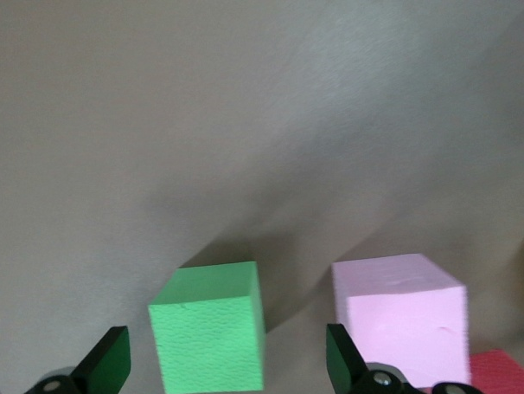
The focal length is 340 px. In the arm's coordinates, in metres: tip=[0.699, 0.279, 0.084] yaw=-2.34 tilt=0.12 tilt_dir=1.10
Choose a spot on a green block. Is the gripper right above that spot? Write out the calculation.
Green block: pixel (207, 316)
Spot straight below the gripper: (236, 306)
Error right in the image ≈ -0.017 m
Error up in the image ≈ -0.007 m
Image right, in the arm's axes = (cos(yaw), sin(yaw)) = (cos(-2.34), sin(-2.34)) = (-0.696, -0.718)
Image up, in the arm's axes = (-sin(yaw), cos(yaw)) = (0.718, -0.696)
Move = error right × image right + error up × image up = -0.017 × (-0.696, -0.718) + (-0.007) × (0.718, -0.696) = (0.007, 0.017) m
Target = tip + move = (0.699, 0.279) + (0.007, 0.017) = (0.706, 0.296) m
Distance to move = √(0.007² + 0.017²) = 0.018 m
Lined up (within 0.02 m)? 0.018 < 0.02, so yes
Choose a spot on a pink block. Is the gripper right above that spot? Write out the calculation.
Pink block: pixel (400, 306)
Spot straight below the gripper: (236, 306)
Error right in the image ≈ 0.093 m
Error up in the image ≈ 0.001 m
Image right, in the arm's axes = (cos(yaw), sin(yaw)) = (cos(-2.34), sin(-2.34)) = (-0.696, -0.718)
Image up, in the arm's axes = (-sin(yaw), cos(yaw)) = (0.718, -0.696)
Move = error right × image right + error up × image up = 0.093 × (-0.696, -0.718) + 0.001 × (0.718, -0.696) = (-0.064, -0.067) m
Target = tip + move = (0.699, 0.279) + (-0.064, -0.067) = (0.635, 0.212) m
Distance to move = √((-0.064)² + (-0.067)²) = 0.093 m
Lined up (within 0.02 m)? 0.093 ≥ 0.02, so no
